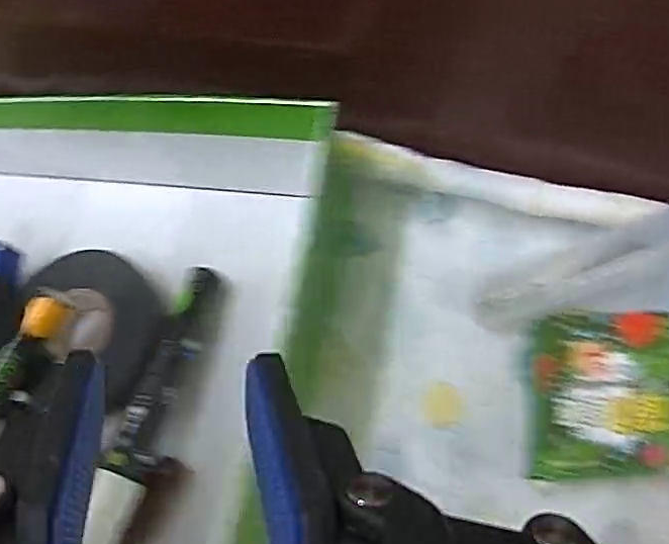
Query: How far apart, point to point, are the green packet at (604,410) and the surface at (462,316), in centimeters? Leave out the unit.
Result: 6.9
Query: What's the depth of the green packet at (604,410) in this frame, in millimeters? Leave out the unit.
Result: 219
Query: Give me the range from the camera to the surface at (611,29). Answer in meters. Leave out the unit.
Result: 0.175
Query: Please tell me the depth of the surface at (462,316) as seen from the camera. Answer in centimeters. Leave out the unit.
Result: 24.3
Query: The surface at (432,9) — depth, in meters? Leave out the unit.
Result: 0.192
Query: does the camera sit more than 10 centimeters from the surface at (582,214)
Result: yes
